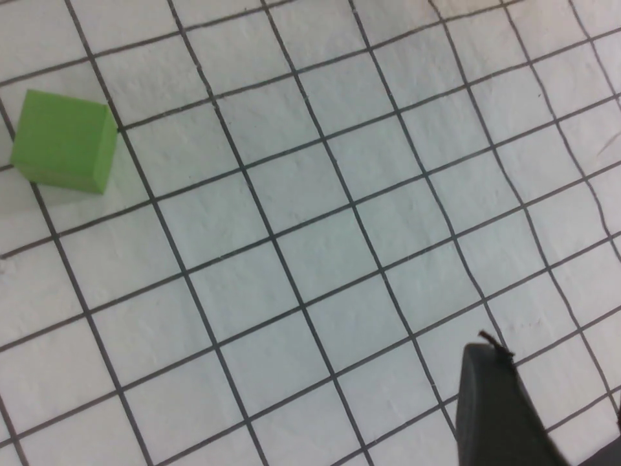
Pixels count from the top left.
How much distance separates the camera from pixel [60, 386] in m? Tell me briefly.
0.278 m or so.

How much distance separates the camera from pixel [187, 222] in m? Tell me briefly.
0.308 m or so.

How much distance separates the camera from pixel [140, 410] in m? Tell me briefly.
0.283 m or so.

